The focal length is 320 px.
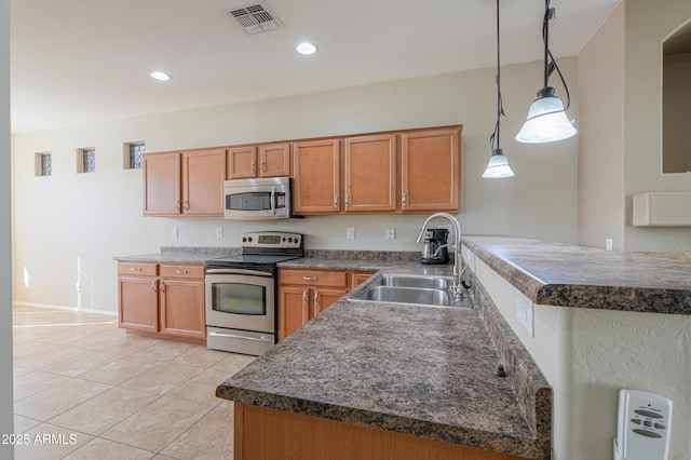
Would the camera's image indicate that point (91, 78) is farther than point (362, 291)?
Yes

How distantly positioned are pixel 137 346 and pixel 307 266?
215cm

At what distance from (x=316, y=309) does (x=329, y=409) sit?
233 cm

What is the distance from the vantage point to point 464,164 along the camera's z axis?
3.22m

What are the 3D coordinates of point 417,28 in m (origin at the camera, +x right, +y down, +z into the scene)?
(0.56, -1.56, 2.50)

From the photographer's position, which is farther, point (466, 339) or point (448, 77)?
point (448, 77)

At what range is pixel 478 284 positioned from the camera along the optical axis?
1.64 metres

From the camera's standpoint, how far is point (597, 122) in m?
2.62

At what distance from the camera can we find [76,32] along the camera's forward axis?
8.33ft

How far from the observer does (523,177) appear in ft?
10.1

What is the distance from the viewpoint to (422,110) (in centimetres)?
336

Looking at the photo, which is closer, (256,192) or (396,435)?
(396,435)

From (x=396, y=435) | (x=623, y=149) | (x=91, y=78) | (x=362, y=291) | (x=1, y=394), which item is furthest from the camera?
(x=91, y=78)

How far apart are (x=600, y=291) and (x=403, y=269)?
7.24ft

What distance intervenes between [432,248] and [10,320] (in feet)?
9.21

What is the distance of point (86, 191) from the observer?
4754mm

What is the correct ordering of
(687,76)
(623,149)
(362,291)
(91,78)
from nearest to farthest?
(362,291)
(623,149)
(687,76)
(91,78)

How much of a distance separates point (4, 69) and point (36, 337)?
410 centimetres

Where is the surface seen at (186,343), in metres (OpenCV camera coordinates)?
(-1.74, 1.25, 3.54)

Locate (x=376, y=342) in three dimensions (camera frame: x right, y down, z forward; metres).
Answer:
(0.10, 0.38, 1.10)

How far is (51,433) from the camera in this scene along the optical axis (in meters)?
2.04

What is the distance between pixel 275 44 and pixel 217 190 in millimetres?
1720

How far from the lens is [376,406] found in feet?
2.35
